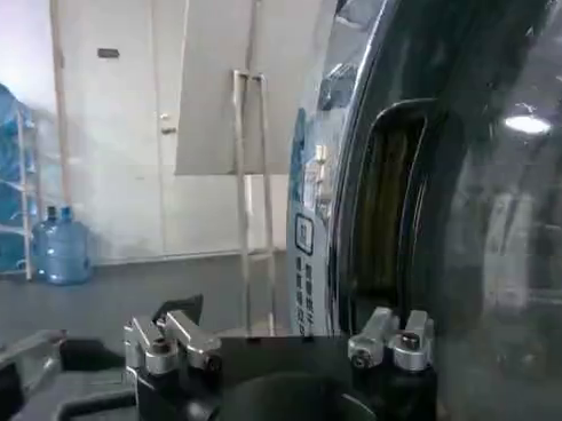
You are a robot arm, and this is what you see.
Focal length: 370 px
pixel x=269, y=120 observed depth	57.0 inches
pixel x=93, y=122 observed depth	110.6 inches
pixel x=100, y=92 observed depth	110.8 inches
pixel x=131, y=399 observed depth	26.4 inches
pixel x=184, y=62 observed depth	47.2 inches
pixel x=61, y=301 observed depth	79.1 inches
